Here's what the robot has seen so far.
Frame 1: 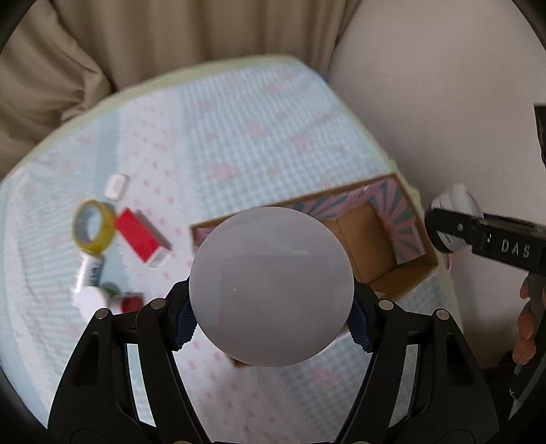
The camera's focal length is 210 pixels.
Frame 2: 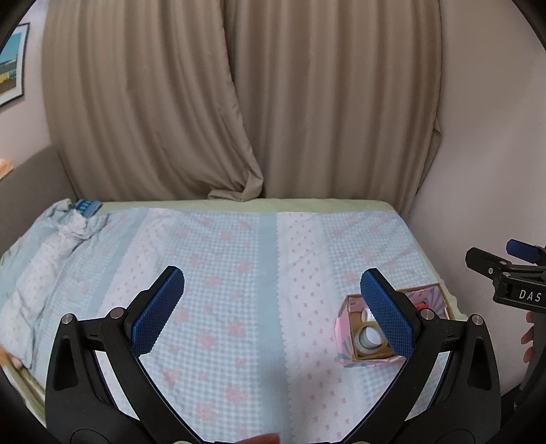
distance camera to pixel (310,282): 61.4 centimeters
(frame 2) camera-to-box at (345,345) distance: 40.6 centimeters
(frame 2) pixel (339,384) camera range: 35.0 centimeters
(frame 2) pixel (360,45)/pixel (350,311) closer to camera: pixel (350,311)
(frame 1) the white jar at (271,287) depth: 8.0 centimeters
